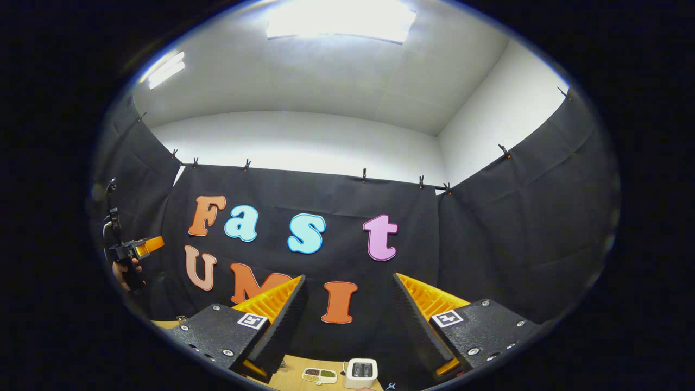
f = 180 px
* **the point at x=226, y=289 depth (from camera):** 53.3 centimeters.
* **the point at x=332, y=298 compared to the point at x=307, y=189, nearer:** The point at x=332, y=298.
* **distance from camera to the point at x=360, y=210:** 70.9 centimeters.
* **the point at x=335, y=338 distance to camera:** 53.0 centimeters.
* **the point at x=419, y=228 range from camera:** 66.6 centimeters.
* **sensor-to-point at x=416, y=246 distance:** 64.6 centimeters.
* **the point at x=360, y=210 / the point at x=226, y=289 distance:** 67.2 centimeters.
